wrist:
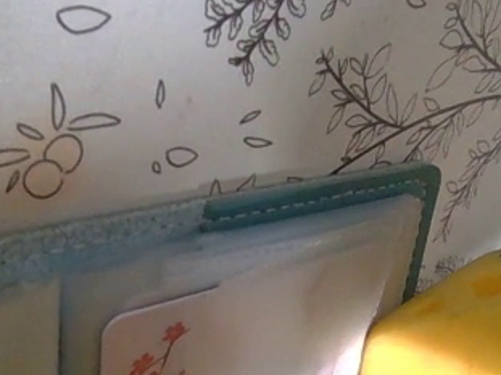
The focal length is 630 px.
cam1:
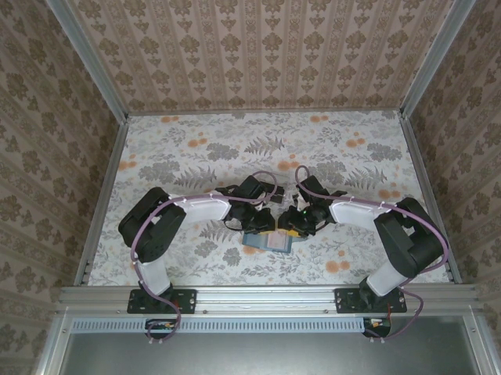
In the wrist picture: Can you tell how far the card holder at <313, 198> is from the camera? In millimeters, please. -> Approximately 107 mm
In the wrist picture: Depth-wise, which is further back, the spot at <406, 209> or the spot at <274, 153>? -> The spot at <406, 209>
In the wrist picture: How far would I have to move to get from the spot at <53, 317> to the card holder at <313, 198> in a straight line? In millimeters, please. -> Approximately 49 mm
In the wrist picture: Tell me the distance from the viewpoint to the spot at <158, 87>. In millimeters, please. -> Approximately 80 mm
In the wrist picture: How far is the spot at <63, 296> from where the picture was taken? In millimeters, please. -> Approximately 75 mm
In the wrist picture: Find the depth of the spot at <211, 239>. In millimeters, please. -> Approximately 92 mm
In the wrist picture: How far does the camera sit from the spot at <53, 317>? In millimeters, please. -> Approximately 75 mm
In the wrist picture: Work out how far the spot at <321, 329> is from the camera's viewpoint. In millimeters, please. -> Approximately 111 mm
